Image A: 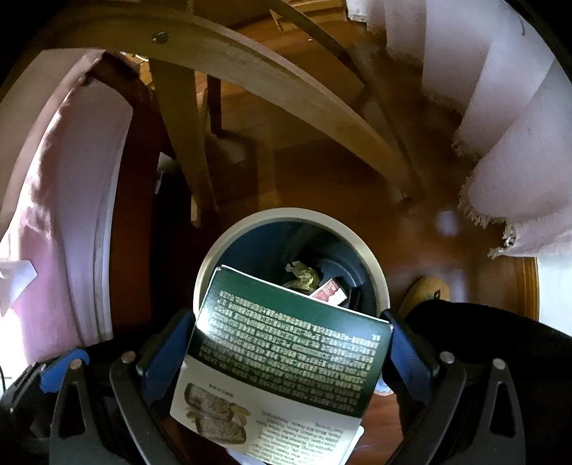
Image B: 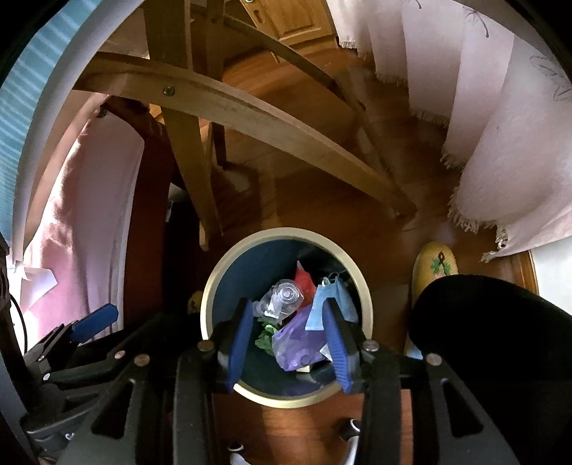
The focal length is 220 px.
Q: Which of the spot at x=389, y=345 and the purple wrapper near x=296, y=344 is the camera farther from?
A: spot at x=389, y=345
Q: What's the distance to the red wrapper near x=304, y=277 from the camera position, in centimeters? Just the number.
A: 35.4
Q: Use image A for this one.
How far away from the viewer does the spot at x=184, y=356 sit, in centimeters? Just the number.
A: 8.5
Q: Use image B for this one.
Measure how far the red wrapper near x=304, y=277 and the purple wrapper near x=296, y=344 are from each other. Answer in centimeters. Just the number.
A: 10.9
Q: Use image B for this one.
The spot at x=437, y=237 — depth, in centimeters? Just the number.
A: 42.3
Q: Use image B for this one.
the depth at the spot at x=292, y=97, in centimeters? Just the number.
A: 77.2
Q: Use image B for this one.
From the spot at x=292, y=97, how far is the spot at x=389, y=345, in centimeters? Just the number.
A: 89.7
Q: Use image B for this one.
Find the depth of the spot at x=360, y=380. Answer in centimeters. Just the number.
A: 6.1
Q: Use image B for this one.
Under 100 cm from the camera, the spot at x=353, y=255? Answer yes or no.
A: Yes
